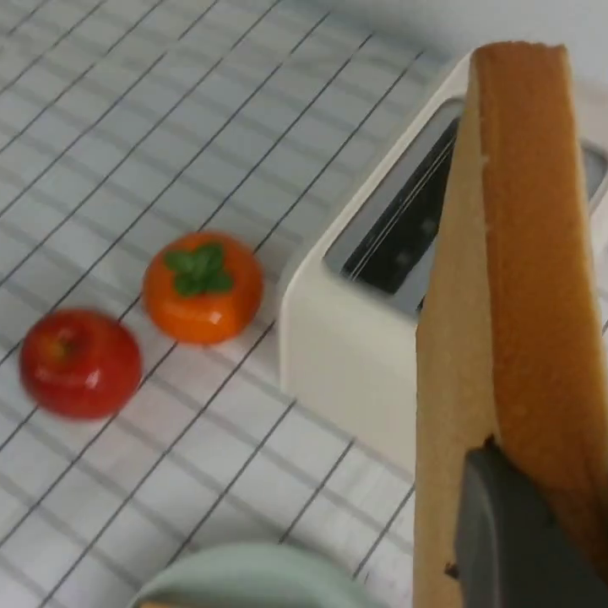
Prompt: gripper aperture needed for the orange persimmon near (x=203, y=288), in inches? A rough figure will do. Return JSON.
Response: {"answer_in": 3}

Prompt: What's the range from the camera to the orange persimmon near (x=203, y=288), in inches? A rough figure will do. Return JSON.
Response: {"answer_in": 20}

